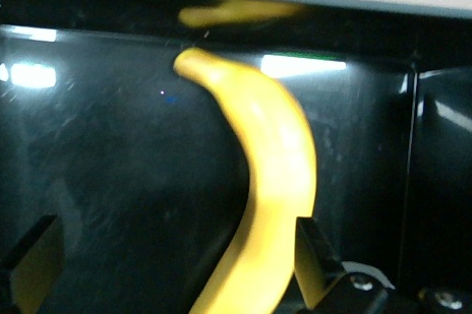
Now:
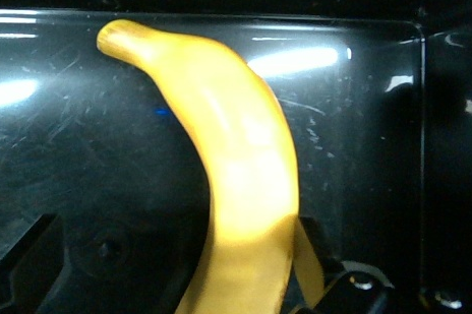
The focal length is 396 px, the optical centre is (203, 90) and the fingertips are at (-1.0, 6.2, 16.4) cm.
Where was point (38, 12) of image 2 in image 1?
[127, 37]
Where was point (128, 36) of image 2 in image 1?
[198, 62]
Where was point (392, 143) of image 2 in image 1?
[386, 151]
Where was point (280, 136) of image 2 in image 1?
[306, 145]
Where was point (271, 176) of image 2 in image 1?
[298, 171]
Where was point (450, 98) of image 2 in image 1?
[434, 118]
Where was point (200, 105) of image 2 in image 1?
[251, 117]
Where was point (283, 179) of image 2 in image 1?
[306, 177]
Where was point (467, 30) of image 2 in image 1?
[449, 73]
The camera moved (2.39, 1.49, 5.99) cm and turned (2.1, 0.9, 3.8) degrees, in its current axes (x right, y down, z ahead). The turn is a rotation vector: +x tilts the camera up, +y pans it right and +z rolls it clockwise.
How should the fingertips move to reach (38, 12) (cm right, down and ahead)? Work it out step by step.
Same point in image 1: (127, 37)
Lens distortion: small
With the camera's turn undone = (127, 37) rotated by (-2.1, -0.9, -3.8) degrees = (118, 57)
Shift in x = 118 - 38 = 80 px
Pixels from centre = 118 - 203 = -85 px
Depth = (focal length * move right - pixels from centre * move ahead) / shift = (396 * 2.39 - (-85) * 5.99) / 80 = (946.44 - (-509.15)) / 80 = 1455.59 / 80 = 18.2 cm
Right of the camera = (x - centre x) * depth / focal length = (38 - 203) * 18.2 / 396 = -7.6 cm
Down from the camera = (y - centre y) * depth / focal length = (12 - 90) * 18.2 / 396 = -3.6 cm
Offset = (right, down, depth) - fingertips = (-7.6, -3.6, 18.2) - (-1.0, 6.2, 16.4) = (-6.6, -9.8, 1.8) cm
Between the fingers? no
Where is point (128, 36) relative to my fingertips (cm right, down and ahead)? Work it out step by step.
Same point in image 1: (198, 62)
Lens distortion: small
With the camera's turn undone = (198, 62) rotated by (-2.1, -0.9, -3.8) degrees = (190, 77)
Shift in x = 190 - 128 = 62 px
Pixels from centre = 190 - 203 = -13 px
Depth = (focal length * move right - pixels from centre * move ahead) / shift = (396 * 2.39 - (-13) * 5.99) / 62 = (946.44 - (-77.87)) / 62 = 1024.31 / 62 = 16.5 cm
Right of the camera = (x - centre x) * depth / focal length = (128 - 203) * 16.5 / 396 = -3.1 cm
Down from the camera = (y - centre y) * depth / focal length = (36 - 90) * 16.5 / 396 = -2.2 cm
Offset = (right, down, depth) - fingertips = (-3.1, -2.2, 16.5) - (-1.0, 6.2, 16.4) = (-2.1, -8.4, 0.1) cm
Between the fingers? no
